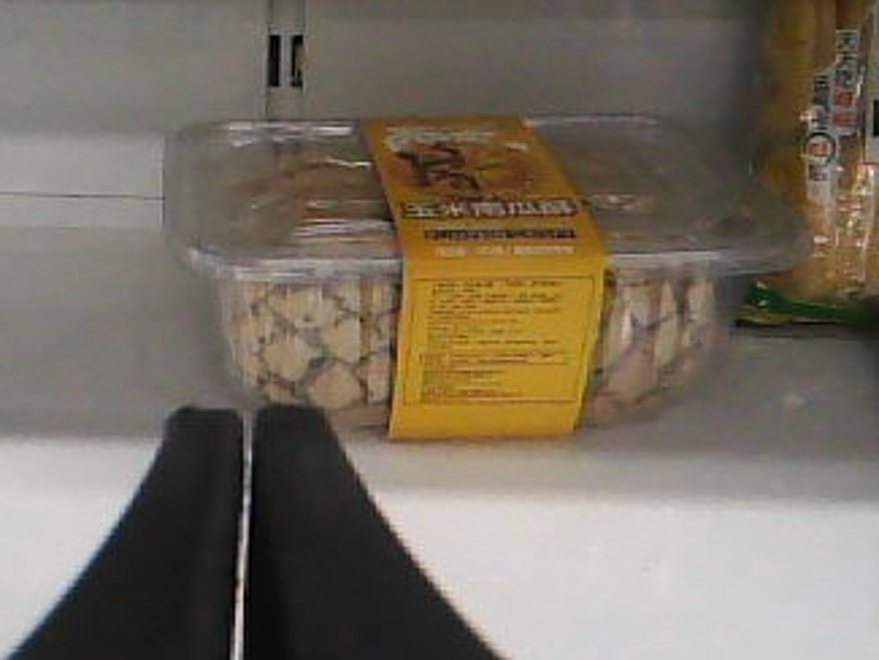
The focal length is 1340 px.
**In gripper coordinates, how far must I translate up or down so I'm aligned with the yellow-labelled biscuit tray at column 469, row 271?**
13.6 centimetres down

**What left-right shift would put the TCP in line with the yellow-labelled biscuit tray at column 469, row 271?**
8.1 centimetres to the right

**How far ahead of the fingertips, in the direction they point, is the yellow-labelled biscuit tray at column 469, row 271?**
33.2 centimetres

